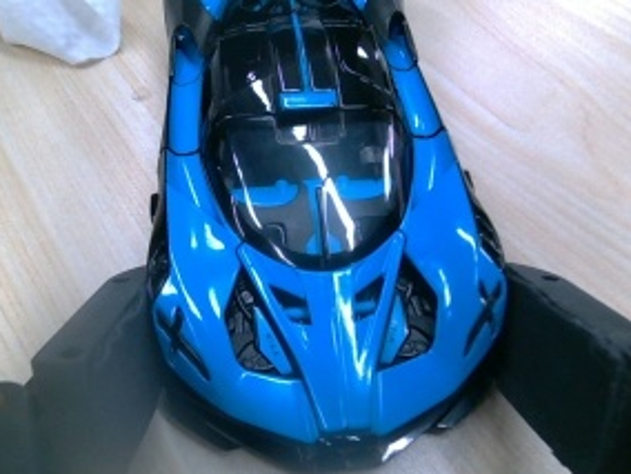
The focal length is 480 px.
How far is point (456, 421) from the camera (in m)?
0.094
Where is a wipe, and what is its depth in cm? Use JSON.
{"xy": [69, 27], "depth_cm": 15.8}
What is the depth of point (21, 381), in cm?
10.3
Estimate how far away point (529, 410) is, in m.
0.077
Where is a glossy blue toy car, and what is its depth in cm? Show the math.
Position in the image: (327, 281)
Endpoints: (154, 233), (494, 233)
Span in pixels = 494 - 154 = 340 px
True span ≈ 5.9 cm
Distance from the camera = focal length * true span / span in pixels = 480 * 5.9 / 340 = 8.3 cm
